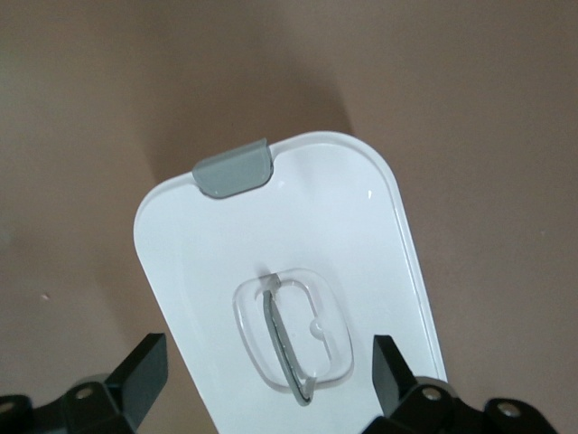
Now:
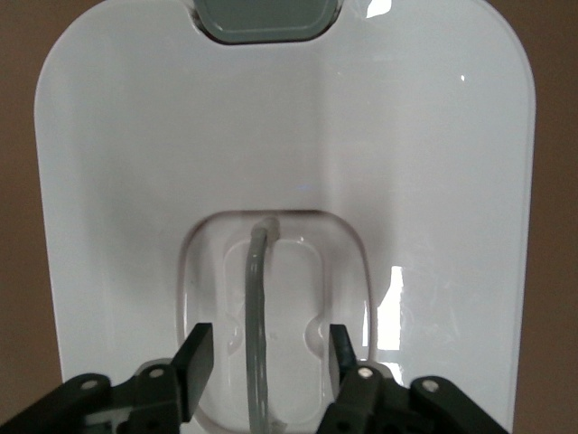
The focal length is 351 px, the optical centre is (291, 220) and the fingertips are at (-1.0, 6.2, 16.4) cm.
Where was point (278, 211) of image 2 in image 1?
[276, 272]
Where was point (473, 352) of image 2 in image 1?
[401, 318]
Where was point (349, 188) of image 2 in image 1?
[308, 253]
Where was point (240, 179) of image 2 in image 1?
[251, 262]
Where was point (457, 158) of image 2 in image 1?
[358, 226]
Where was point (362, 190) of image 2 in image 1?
[315, 253]
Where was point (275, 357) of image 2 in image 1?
[298, 345]
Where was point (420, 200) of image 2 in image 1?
[346, 250]
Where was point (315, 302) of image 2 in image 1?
[311, 312]
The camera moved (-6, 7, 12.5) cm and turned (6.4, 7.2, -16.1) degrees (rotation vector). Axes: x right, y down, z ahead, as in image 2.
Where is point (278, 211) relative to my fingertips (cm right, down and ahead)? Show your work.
Same point in image 1: (276, 272)
Lens distortion: small
Without the rotation = (276, 272) rotated by (-6.4, -7.2, 16.1) degrees = (211, 301)
Disparity in y = 301 − 211 = 90 px
Pixels from centre = 301 − 220 = 81 px
Depth = (focal length × move down − pixels from centre × move ahead) / disparity = (351 × 7 − 81 × 12.5) / 90 = (2457 − 1012.5) / 90 = 1444.5 / 90 = 16.1 cm
Right of the camera = (x − centre x) × depth / focal length = (278 − 291) × 16.1 / 351 = -0.6 cm
Down from the camera = (y − centre y) × depth / focal length = (211 − 220) × 16.1 / 351 = -0.4 cm
Offset = (right, down, depth) − fingertips = (-0.6, -0.4, 16.1) − (-1.0, 6.2, 16.4) = (0.4, -6.6, -0.3) cm
Between the fingers? no
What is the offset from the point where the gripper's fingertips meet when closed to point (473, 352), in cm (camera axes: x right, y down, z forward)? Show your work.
Same point in image 1: (401, 318)
Lens distortion: small
Without the rotation = (401, 318) rotated by (-6.4, -7.2, 16.1) degrees = (321, 380)
Disparity in x = 321 − 473 = -152 px
Pixels from centre = 321 − 291 = 30 px
Depth = (focal length × move right − pixels from centre × move ahead) / disparity = (351 × (-6) − 30 × 12.5) / (-152) = (-2106 − 375) / (-152) = -2481 / (-152) = 16.3 cm
Right of the camera = (x − centre x) × depth / focal length = (473 − 291) × 16.3 / 351 = 8.5 cm
Down from the camera = (y − centre y) × depth / focal length = (352 − 220) × 16.3 / 351 = 6.1 cm
Offset = (right, down, depth) − fingertips = (8.5, 6.1, 16.3) − (-1.0, 6.2, 16.4) = (9.5, -0.1, -0.1) cm
Between the fingers? no
